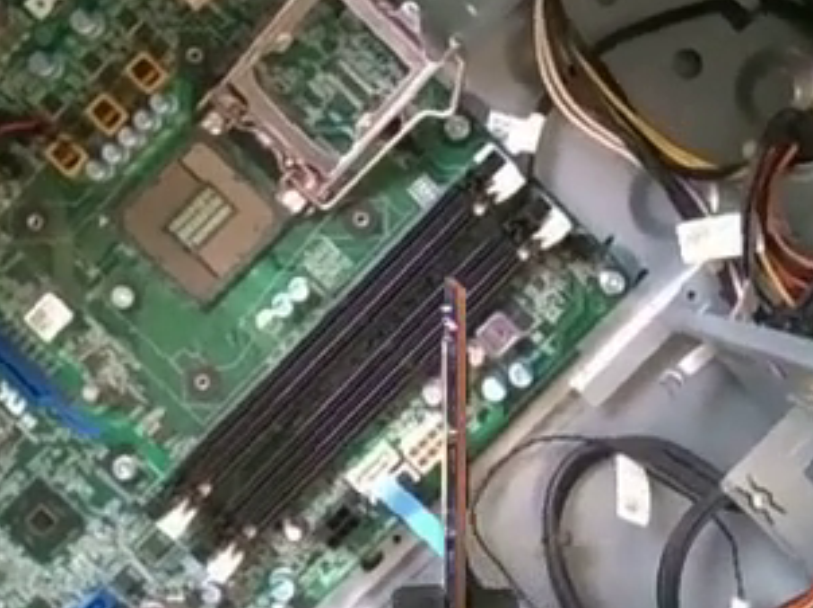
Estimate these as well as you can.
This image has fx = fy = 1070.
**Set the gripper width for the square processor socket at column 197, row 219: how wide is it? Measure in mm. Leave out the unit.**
40

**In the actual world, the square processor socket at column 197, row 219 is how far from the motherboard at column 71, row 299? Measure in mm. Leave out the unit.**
49

